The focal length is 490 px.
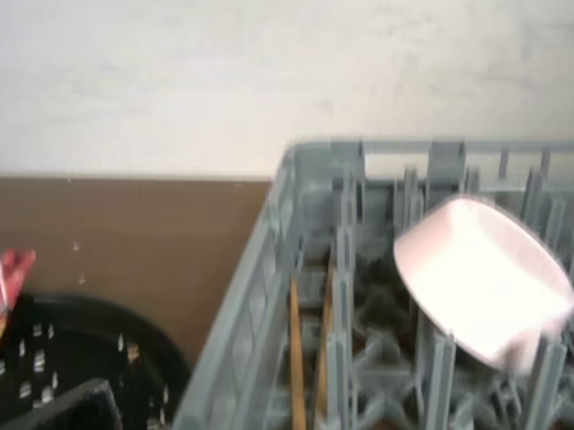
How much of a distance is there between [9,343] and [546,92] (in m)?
0.59

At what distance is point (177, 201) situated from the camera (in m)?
0.62

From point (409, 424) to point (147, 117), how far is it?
513 millimetres

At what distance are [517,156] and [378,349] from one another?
266 mm

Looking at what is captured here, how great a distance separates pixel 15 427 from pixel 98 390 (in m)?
0.02

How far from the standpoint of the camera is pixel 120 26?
0.60 m

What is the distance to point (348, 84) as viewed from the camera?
585 millimetres

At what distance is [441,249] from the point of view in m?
0.28

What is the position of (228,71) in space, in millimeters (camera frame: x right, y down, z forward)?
(-68, -174, 605)

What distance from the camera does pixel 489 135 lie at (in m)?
0.58

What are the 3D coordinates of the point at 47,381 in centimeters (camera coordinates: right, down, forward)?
(-16.5, 11.6, 35.5)

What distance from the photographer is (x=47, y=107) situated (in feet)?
2.20

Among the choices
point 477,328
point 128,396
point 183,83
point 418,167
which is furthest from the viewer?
point 183,83

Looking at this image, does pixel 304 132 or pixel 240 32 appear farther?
pixel 304 132

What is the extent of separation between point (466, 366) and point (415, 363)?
34 millimetres

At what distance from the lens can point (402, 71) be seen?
0.57m

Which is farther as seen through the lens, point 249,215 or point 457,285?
point 249,215

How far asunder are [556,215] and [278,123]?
346 millimetres

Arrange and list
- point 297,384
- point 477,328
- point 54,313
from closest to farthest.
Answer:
point 477,328 < point 297,384 < point 54,313

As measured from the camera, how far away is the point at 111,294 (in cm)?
45.3

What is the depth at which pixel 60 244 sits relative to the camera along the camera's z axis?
1.774ft

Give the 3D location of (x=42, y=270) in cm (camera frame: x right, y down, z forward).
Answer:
(-23.3, 5.4, 49.7)
